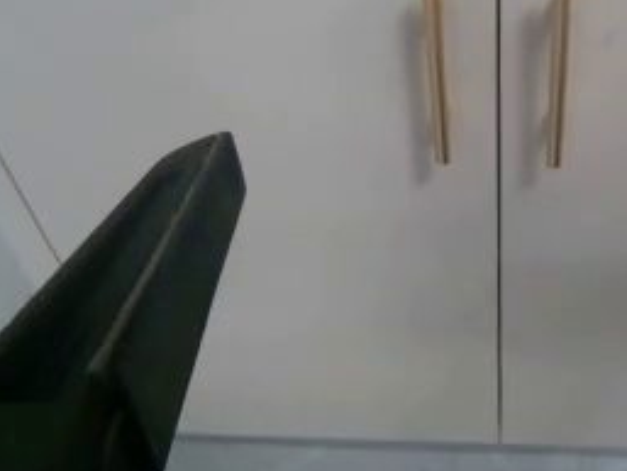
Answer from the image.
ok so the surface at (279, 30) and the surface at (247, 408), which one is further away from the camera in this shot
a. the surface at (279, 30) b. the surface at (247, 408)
b.
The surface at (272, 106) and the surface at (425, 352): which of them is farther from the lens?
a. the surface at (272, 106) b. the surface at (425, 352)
b.
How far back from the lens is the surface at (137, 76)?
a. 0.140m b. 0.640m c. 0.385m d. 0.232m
b.
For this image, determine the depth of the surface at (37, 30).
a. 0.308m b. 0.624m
b.
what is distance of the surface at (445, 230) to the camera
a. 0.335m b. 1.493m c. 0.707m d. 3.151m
c.
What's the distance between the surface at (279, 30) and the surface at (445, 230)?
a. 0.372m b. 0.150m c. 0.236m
c.
